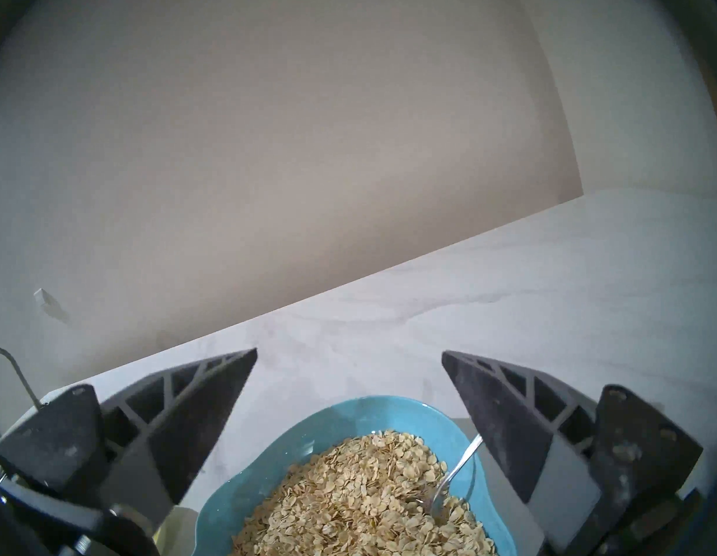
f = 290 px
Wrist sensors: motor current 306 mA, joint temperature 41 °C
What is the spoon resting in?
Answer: The oats in the blue bowl.
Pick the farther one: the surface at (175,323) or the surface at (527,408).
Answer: The surface at (175,323).
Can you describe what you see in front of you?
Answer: A blue bowl filled with what look like rolled oats sits on a white marbled surface, with a silver spoon stuck in it. My two dark gripper fingers are open on either side of the view. Behind the surface is a plain, pale wall.
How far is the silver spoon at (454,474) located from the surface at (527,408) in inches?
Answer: ~6.3 inches.
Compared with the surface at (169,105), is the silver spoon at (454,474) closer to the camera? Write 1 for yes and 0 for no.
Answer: 1
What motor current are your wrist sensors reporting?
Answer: 306 mA.
